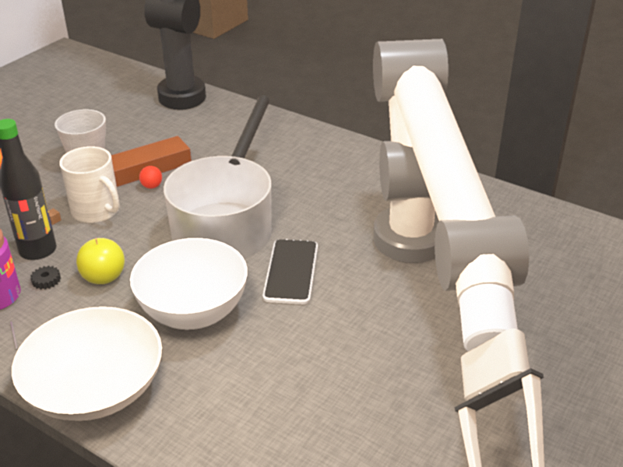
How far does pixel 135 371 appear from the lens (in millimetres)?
1117

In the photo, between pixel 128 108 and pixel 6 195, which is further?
pixel 128 108

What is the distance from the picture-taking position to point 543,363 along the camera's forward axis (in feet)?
3.728

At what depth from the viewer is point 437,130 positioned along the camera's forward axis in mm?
1154

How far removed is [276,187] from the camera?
58.22 inches

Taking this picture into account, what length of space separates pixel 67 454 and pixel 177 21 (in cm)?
98.7

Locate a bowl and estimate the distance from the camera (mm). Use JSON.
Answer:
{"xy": [87, 363], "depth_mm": 1134}

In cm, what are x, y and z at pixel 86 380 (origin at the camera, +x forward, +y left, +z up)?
(110.9, 30.2, -19.7)

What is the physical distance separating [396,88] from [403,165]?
11.7 cm

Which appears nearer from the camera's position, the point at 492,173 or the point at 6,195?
the point at 6,195

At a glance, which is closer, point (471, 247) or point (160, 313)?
point (471, 247)

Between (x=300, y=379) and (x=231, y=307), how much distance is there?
143 mm

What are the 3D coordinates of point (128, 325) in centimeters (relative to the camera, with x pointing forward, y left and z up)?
(114.7, 25.4, -12.8)

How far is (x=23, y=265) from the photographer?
1.307 meters

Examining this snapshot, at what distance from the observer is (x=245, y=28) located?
369.8 centimetres

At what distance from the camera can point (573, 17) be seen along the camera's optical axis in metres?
2.140

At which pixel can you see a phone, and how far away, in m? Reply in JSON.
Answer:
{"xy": [290, 272], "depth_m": 1.280}

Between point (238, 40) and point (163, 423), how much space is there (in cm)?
276.0

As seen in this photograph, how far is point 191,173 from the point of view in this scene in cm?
138.0
